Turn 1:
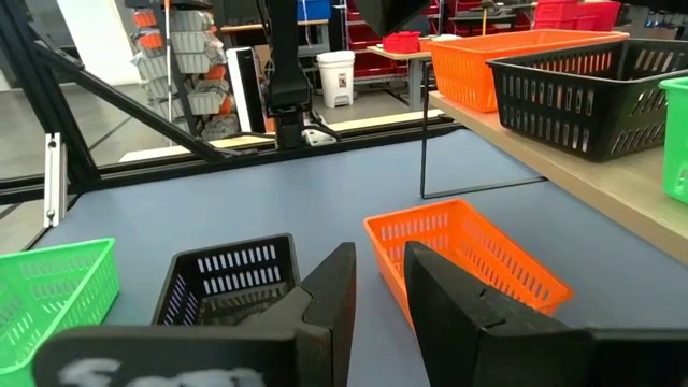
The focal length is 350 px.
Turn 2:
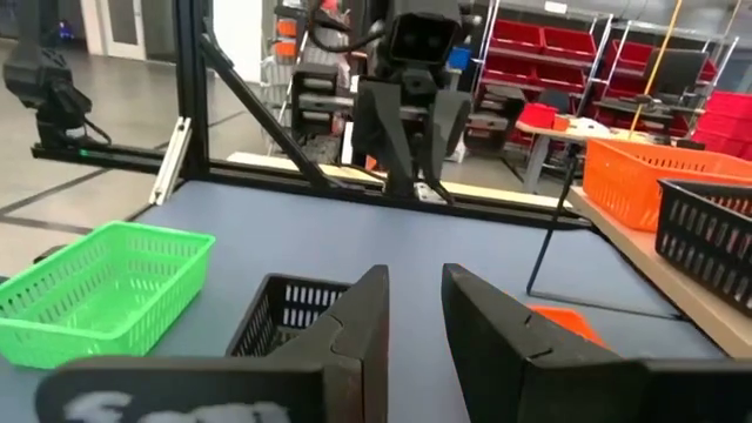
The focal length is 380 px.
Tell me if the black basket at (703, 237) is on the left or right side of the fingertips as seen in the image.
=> right
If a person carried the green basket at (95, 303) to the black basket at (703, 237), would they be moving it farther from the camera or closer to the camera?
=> closer
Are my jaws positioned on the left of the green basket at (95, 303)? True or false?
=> false
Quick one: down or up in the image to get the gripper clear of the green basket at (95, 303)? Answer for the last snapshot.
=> up
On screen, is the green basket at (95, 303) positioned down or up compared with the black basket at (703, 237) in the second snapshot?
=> down
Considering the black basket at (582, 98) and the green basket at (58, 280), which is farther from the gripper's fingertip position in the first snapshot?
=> green basket
